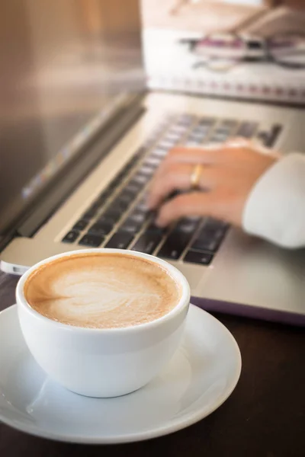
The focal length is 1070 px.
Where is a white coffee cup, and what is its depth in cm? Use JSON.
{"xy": [103, 345], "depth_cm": 60.3}
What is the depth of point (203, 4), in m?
1.27
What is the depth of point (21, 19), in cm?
87.3
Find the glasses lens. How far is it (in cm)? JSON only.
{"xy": [220, 50], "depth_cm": 121.5}
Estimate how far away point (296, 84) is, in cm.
112.8
